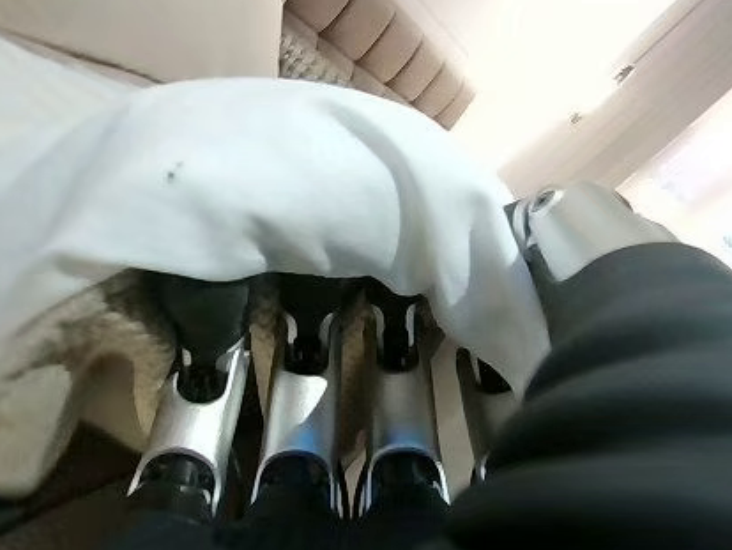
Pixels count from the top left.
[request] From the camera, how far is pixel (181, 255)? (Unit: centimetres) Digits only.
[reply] 8.8
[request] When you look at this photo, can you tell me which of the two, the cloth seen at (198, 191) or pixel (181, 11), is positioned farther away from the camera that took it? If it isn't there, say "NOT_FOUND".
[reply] pixel (181, 11)
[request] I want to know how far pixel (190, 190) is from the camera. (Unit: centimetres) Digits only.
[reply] 8.7
